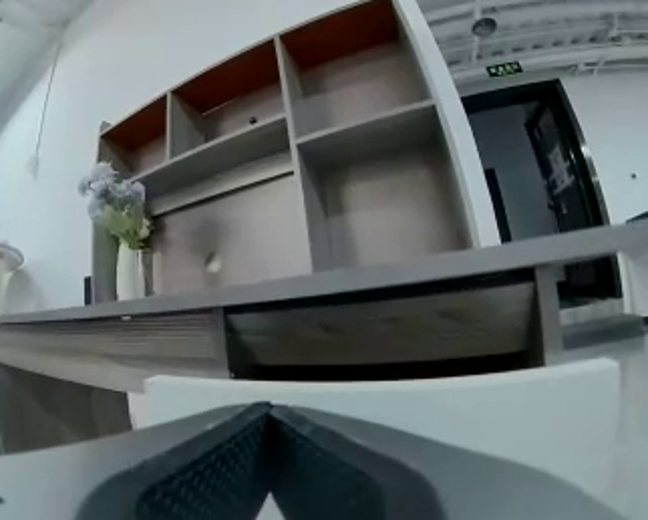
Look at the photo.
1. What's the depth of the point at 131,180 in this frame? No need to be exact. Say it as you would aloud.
sixty-six centimetres
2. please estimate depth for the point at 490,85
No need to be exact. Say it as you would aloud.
three hundred seven centimetres
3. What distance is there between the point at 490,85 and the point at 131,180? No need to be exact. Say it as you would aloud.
three hundred eighty-six centimetres
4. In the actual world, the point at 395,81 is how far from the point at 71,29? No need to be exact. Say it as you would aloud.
two hundred thirty-nine centimetres
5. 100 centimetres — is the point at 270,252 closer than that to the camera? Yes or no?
yes
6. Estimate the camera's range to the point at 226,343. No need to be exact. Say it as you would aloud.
twenty-one centimetres
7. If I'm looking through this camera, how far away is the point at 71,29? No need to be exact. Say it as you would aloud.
one hundred thirty-eight centimetres
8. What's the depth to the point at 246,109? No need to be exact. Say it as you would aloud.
seventy-three centimetres
